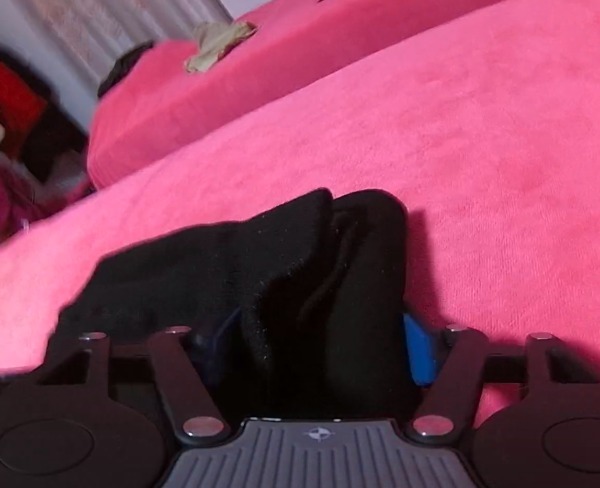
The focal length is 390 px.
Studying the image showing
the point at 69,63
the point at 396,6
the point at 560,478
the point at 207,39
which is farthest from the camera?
the point at 69,63

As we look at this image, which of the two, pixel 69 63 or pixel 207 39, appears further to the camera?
pixel 69 63

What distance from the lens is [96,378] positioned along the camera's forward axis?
70 mm

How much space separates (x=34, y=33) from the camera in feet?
5.392

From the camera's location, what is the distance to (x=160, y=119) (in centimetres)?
105.0

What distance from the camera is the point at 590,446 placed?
0.048 metres

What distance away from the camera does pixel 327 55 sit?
2.622ft

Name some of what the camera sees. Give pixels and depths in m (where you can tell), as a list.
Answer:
- pants (309, 276)
- small beige cloth (217, 43): 1.068 m

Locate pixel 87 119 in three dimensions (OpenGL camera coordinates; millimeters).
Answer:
(-1347, 769, -2104)

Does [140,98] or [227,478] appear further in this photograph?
[140,98]

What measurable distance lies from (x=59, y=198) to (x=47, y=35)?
101.4 cm

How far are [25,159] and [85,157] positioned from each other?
0.435 meters

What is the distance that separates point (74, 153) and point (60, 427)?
2.674 meters

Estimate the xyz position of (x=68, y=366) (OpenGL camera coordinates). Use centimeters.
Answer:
(-5.4, -2.9, -7.6)

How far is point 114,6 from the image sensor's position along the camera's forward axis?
1.536m

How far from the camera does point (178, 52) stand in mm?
1271

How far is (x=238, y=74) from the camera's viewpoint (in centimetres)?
89.3

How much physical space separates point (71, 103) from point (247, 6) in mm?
1347
